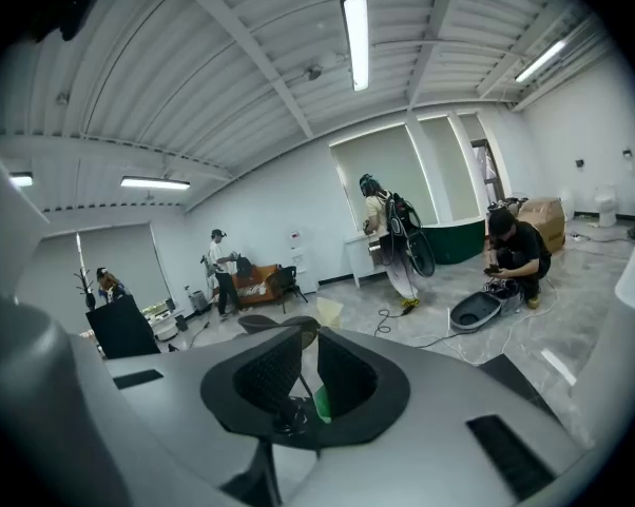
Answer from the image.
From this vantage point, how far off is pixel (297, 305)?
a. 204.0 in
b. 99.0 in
b. 99.0 in
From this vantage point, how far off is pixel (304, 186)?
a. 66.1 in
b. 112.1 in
b. 112.1 in
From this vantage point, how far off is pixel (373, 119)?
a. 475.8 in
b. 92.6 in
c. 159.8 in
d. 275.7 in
b. 92.6 in
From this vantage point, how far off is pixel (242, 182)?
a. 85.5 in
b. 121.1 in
b. 121.1 in
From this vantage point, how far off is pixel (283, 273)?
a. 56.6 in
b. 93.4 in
b. 93.4 in
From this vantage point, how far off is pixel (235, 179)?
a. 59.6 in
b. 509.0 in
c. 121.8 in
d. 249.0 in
c. 121.8 in
